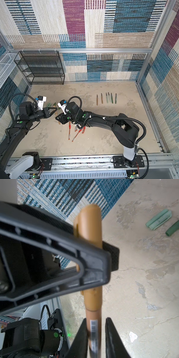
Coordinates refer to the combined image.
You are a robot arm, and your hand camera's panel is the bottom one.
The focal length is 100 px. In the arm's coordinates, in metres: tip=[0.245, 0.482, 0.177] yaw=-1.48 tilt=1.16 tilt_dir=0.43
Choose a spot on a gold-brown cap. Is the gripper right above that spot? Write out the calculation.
Gold-brown cap: pixel (92, 225)
Going straight down, the gripper lands at: (144, 330)
Error right in the picture ≈ 0.044 m (measured in the arm's xy plane; from this camera angle, the point appears left of the landing spot)
Error up in the picture ≈ 0.034 m
Picture right, in the arm's axes = (cos(yaw), sin(yaw)) = (cos(-1.48), sin(-1.48)) = (0.091, -0.996)
Picture up, in the arm's axes = (-sin(yaw), cos(yaw)) = (0.996, 0.091)
Move = error right * picture right + error up * picture up = 0.044 * (0.091, -0.996) + 0.034 * (0.996, 0.091) = (0.038, -0.041) m
Target = tip + move = (0.245, 0.482) + (0.038, -0.041) = (0.283, 0.441) m
Length of the move = sqrt(0.038^2 + (-0.041)^2) = 0.056 m
Lined up (within 0.02 m)? 0.056 >= 0.02, so no
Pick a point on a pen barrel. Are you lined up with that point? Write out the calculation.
Pen barrel: pixel (93, 318)
Going straight down, the gripper lands at: (144, 330)
Error right in the picture ≈ 0.007 m (measured in the arm's xy plane; from this camera angle, the point appears left of the landing spot)
Error up in the picture ≈ 0.003 m
Picture right, in the arm's axes = (cos(yaw), sin(yaw)) = (cos(-1.48), sin(-1.48)) = (0.091, -0.996)
Picture up, in the arm's axes = (-sin(yaw), cos(yaw)) = (0.996, 0.091)
Move = error right * picture right + error up * picture up = 0.007 * (0.091, -0.996) + 0.003 * (0.996, 0.091) = (0.004, -0.007) m
Target = tip + move = (0.245, 0.482) + (0.004, -0.007) = (0.249, 0.475) m
Length of the move = sqrt(0.004^2 + (-0.007)^2) = 0.008 m
Lined up (within 0.02 m)? 0.008 < 0.02, so yes
